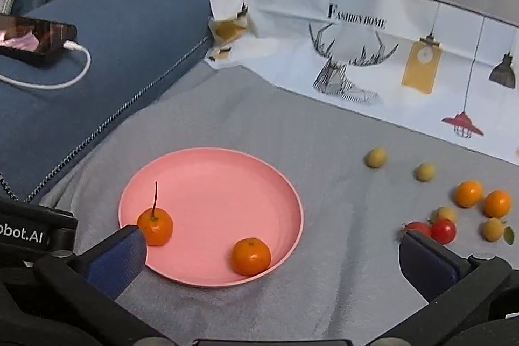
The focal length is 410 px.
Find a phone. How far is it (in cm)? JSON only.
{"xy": [36, 42], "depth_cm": 39.1}
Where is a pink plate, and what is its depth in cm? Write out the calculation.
Pixel: (222, 197)
Opposite edges: (119, 217), (302, 217)
Apparent size = 302 − 119 = 183 px
True size ≈ 20.0 cm
Distance from the camera = focal length × true size ÷ apparent size = 410 × 20.0 ÷ 183 = 44.8 cm
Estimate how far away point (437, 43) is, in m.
0.723
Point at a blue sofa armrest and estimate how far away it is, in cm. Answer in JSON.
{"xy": [3, 139], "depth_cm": 33.7}
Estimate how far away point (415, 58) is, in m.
0.741
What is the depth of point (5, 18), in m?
0.419
